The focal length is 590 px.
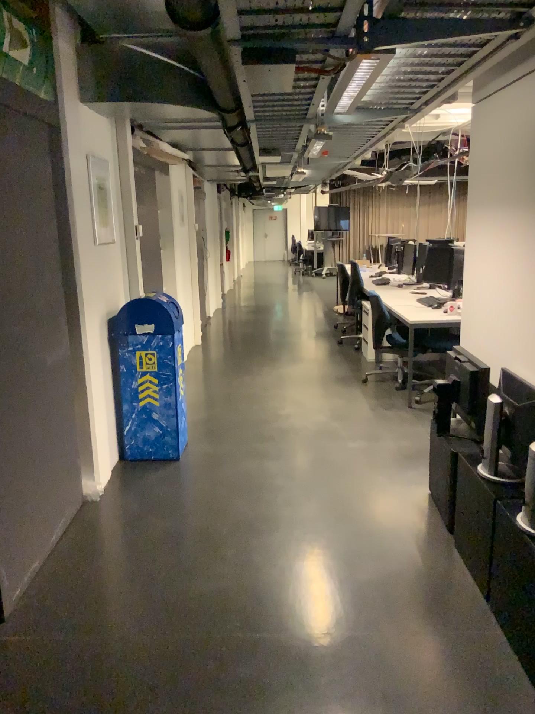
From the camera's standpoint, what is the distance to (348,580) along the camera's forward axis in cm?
254

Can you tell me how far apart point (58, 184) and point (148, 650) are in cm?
218

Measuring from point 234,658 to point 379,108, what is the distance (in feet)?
9.45

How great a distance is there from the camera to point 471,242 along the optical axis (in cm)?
292

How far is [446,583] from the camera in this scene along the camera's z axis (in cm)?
251

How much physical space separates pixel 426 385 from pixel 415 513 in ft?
6.42

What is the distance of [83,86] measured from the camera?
329 cm

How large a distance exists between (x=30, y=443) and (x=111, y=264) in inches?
63.5

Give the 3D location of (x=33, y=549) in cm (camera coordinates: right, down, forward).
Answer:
(-101, 87, 256)

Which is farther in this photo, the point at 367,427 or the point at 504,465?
the point at 367,427

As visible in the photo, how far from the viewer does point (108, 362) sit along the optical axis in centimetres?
387

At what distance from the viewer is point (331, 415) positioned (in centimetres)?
467

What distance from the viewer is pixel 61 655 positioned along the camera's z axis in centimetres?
213

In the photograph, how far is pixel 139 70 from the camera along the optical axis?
3348 millimetres

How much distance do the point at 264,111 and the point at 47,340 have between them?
1715mm

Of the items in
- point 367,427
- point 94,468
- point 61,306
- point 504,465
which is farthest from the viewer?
point 367,427

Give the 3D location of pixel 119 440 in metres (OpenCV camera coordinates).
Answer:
(-0.96, 0.60, 3.88)

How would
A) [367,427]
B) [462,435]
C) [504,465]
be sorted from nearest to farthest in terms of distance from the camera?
[504,465]
[462,435]
[367,427]

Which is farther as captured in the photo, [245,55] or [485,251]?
[485,251]

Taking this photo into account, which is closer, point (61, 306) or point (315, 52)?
point (315, 52)

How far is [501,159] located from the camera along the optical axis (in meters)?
2.69

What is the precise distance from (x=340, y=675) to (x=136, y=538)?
4.21 feet

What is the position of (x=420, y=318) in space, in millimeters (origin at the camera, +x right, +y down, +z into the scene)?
(1288, -260, 4941)
